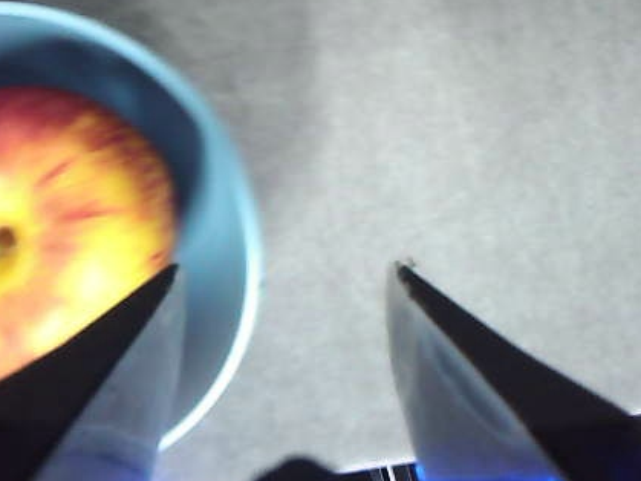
Measured only along the gripper's pointing direction, how far away from the fingertips is the apple @ (11, 227), in inches? Answer: Approximately 1.3 inches
For the apple @ (11, 227), what's the left/right correction for the gripper, in inches? Answer: 2.6 inches to the left
